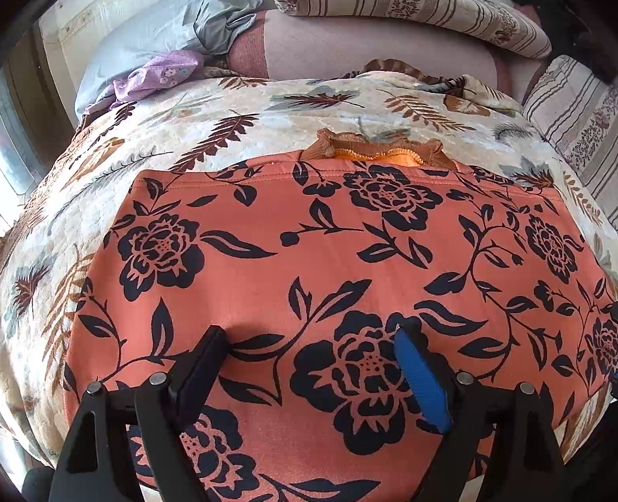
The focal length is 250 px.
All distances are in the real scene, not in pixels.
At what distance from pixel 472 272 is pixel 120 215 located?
272 millimetres

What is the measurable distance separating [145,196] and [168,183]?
0.024 meters

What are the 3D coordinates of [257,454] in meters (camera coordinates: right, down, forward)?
(-0.023, 0.088, 0.077)

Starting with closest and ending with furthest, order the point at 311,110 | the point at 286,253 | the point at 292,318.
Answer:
the point at 292,318 → the point at 286,253 → the point at 311,110

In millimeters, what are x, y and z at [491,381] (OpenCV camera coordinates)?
(96, 66, 87)

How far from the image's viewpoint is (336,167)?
196 millimetres

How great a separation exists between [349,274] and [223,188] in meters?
0.126

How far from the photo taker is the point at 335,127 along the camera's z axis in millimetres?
279

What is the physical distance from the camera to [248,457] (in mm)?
76

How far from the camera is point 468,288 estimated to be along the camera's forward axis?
0.124 m

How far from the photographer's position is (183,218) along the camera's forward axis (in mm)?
164

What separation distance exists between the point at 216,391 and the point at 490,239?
20.2cm

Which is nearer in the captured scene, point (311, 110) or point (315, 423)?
point (315, 423)

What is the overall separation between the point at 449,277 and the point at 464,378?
0.076m

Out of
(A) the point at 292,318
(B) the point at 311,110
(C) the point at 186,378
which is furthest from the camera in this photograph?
(B) the point at 311,110

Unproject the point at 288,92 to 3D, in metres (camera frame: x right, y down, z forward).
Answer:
(-0.037, -0.287, 0.376)

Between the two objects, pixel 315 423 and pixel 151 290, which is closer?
pixel 315 423

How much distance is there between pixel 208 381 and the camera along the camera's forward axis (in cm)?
8.4

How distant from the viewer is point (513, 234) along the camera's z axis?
0.150 m

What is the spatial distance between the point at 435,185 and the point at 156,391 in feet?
0.748

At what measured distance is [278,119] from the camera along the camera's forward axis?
294 millimetres

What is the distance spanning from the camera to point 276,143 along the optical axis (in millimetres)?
261

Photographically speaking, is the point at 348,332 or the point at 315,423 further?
the point at 348,332
